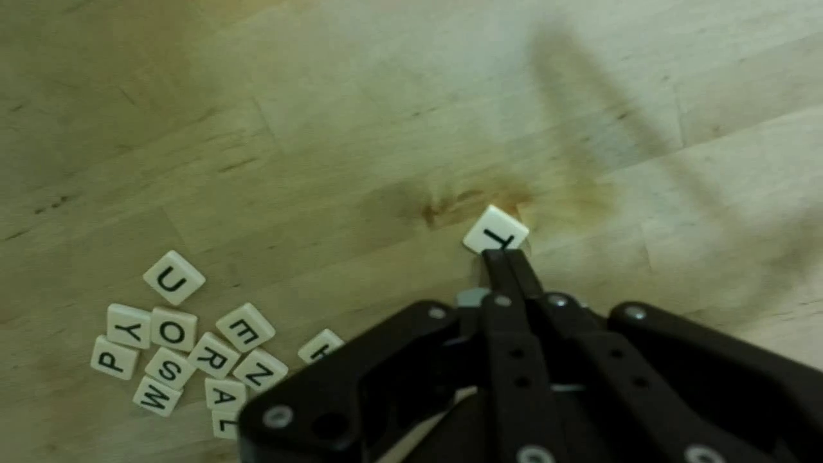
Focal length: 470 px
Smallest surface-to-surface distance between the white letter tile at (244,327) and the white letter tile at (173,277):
1.6 centimetres
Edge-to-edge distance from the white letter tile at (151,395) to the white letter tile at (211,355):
1.9 centimetres
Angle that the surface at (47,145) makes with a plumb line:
90 deg
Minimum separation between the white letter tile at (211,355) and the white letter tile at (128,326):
1.7 centimetres
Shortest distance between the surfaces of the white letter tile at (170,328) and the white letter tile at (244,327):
1.0 centimetres
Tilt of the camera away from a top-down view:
25 deg
